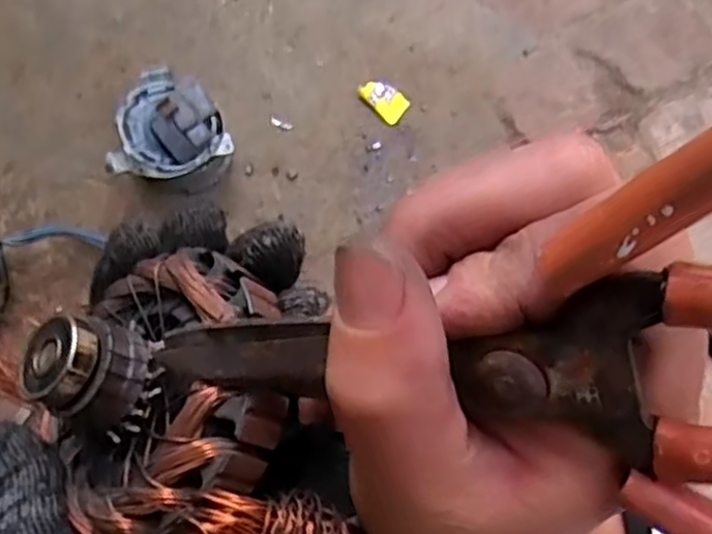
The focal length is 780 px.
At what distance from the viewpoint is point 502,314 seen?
13.2 centimetres

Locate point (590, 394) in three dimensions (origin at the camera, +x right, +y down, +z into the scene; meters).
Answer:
(0.040, 0.022, 0.132)

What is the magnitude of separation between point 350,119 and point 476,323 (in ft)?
2.438

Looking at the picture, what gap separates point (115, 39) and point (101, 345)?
2.559ft

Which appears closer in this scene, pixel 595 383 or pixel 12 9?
pixel 595 383

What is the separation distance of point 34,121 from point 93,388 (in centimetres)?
75.9

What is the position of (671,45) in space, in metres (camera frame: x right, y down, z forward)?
(0.343, -0.242, 0.861)

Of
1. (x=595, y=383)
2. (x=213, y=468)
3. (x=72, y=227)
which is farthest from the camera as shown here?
(x=72, y=227)

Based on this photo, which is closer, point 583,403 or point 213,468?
point 583,403

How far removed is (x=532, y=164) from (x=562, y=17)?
2.675 feet

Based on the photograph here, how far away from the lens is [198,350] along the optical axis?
0.607 feet

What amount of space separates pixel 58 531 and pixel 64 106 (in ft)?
2.492

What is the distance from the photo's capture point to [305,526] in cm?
17.3

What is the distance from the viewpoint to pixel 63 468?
0.665 feet

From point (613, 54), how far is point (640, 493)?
0.816m

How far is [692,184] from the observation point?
4.13 inches

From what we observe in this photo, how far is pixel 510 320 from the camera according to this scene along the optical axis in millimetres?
132

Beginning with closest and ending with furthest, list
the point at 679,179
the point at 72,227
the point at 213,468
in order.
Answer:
the point at 679,179 → the point at 213,468 → the point at 72,227

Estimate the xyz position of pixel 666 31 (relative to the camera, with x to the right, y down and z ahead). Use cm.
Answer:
(34.1, -25.8, 86.6)

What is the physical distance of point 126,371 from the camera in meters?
0.189

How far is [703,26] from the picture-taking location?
876 millimetres

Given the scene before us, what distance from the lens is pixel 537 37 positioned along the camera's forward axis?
2.888 feet
